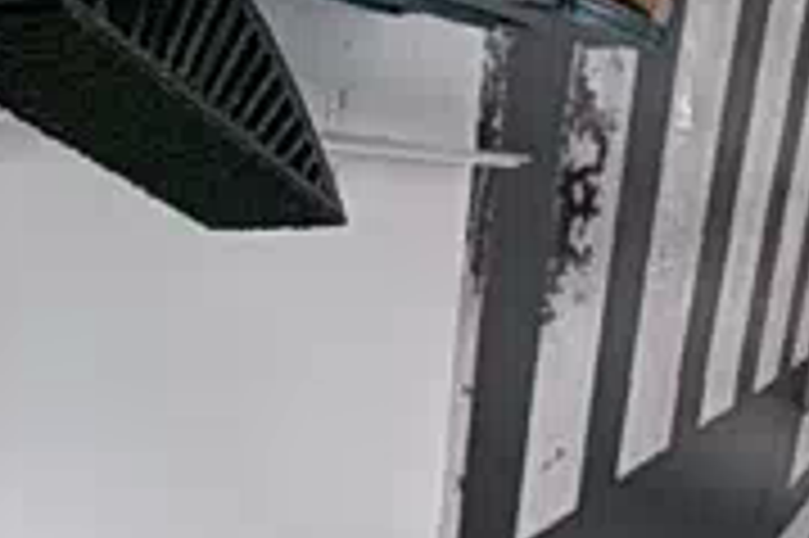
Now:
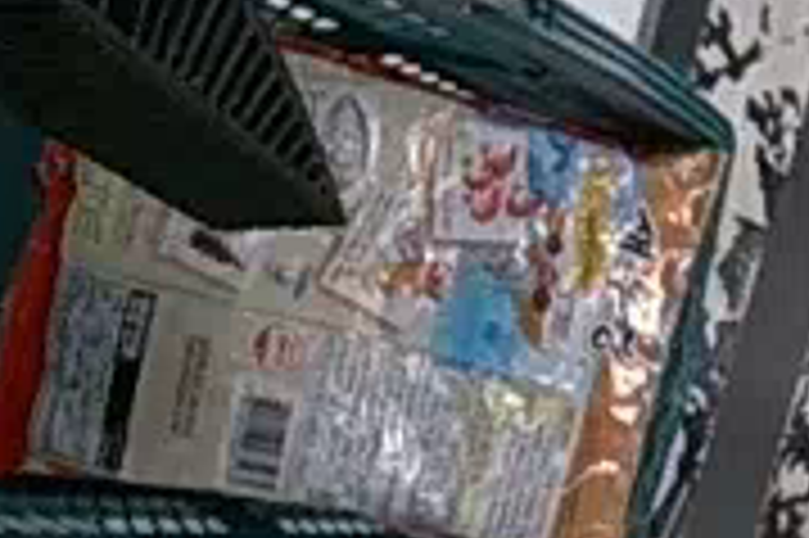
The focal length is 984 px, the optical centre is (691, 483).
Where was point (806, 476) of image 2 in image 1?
[594, 146]
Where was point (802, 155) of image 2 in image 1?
out of view
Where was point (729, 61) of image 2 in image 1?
out of view
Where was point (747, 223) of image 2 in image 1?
out of view
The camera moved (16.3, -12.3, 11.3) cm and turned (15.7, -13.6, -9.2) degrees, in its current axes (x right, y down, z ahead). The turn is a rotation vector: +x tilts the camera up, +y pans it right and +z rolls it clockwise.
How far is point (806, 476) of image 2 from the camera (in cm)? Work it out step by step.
In image 1: (594, 146)
Lens distortion: small
Corrected for the turn = (594, 146) rotated by (-15.7, 13.6, 9.2) degrees = (860, 434)
Parallax in x = 860 - 806 = 54 px
Pixels from centre = 860 - 691 = 169 px
Depth = (focal length × move right - pixels from centre × move ahead) / parallax = (984 × 16.3 - 169 × 11.3) / 54 = (16039.2 - 1909.7) / 54 = 14129.5 / 54 = 261.7 cm
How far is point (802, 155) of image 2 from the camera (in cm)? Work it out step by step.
In image 1: out of view, so can't triangulate
Depth by eye ≈ 212.9 cm
